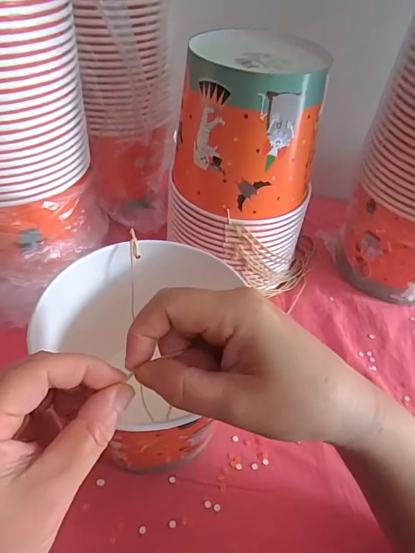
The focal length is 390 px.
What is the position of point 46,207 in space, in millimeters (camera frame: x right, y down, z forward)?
(-156, -67, 374)

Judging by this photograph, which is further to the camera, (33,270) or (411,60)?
(33,270)

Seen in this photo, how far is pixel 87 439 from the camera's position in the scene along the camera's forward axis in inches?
6.69

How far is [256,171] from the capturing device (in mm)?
356

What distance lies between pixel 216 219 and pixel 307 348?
0.237 meters

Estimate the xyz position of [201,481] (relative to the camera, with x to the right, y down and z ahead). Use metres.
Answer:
(-0.005, 0.175, 0.330)

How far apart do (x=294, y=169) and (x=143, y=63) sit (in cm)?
20.6

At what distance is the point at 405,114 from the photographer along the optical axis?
36.6 cm

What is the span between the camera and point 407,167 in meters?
0.384

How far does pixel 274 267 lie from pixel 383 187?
14.4cm

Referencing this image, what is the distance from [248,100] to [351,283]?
27.9cm

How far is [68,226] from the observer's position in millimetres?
394

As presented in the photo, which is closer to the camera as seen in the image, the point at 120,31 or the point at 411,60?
the point at 411,60

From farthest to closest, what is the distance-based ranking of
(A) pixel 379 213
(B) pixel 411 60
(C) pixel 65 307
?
(A) pixel 379 213, (B) pixel 411 60, (C) pixel 65 307

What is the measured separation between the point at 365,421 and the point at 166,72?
0.428m

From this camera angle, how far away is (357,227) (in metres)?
0.469

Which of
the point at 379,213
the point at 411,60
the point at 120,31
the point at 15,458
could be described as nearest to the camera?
the point at 15,458

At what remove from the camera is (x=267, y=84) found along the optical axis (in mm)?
346

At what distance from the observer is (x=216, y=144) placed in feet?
1.148

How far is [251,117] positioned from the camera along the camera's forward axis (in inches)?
12.87

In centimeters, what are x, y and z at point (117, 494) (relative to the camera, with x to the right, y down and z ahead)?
(-7.3, 17.8, 31.6)

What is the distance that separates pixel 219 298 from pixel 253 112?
0.211 meters
